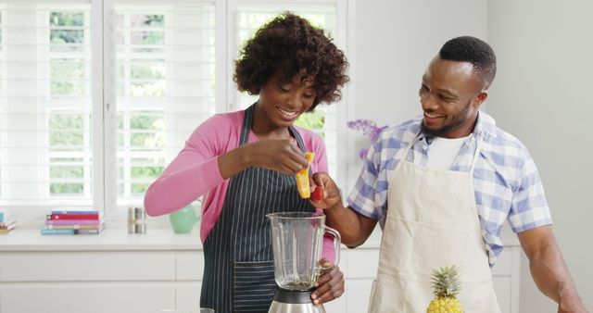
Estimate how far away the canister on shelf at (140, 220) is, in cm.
337.3
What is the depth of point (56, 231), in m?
3.33
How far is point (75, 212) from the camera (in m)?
3.35
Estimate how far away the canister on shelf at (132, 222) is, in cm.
337.7
